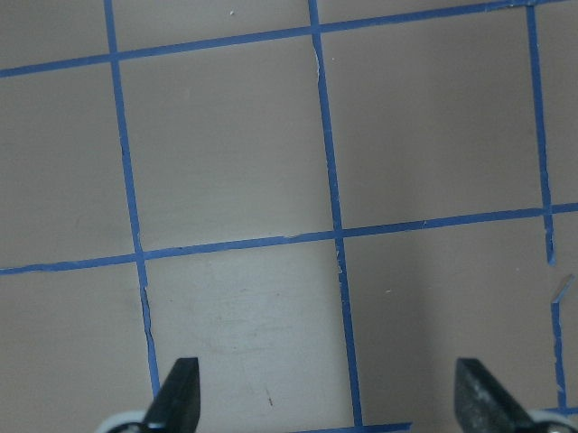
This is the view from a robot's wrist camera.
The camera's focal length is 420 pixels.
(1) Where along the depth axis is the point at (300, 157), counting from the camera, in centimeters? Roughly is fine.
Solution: 49 centimeters
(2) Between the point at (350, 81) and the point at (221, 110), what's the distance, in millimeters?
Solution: 154 millimeters
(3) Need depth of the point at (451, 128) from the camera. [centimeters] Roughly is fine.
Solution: 48 centimeters
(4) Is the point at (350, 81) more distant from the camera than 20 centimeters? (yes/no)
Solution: yes
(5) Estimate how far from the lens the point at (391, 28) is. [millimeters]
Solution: 479 millimeters
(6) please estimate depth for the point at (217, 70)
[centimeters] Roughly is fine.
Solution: 49 centimeters
